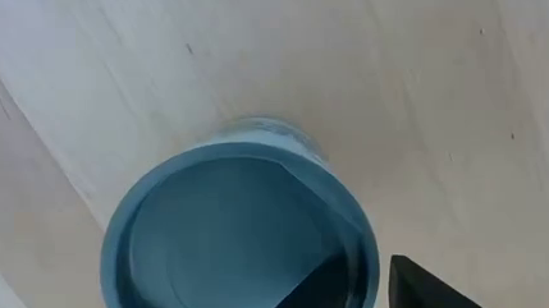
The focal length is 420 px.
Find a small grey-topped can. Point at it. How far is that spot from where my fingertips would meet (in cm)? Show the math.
Where the fingertips would meet: pixel (363, 273), depth ≈ 11.0 cm
Small grey-topped can: pixel (239, 214), depth ≈ 11.0 cm
Forward = object depth - fingertip depth = 11.0 - 11.0 = 0.0 cm
Right of the fingertips ≈ -3.3 cm
Down from the fingertips ≈ -1.6 cm
Distance = sqrt(forward^2 + right^2 + down^2) = sqrt(0.0^2 + (-3.3)^2 + (-1.6)^2) = 3.7 cm
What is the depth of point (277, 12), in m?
0.157
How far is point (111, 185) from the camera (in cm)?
16.7
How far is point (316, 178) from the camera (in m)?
0.102
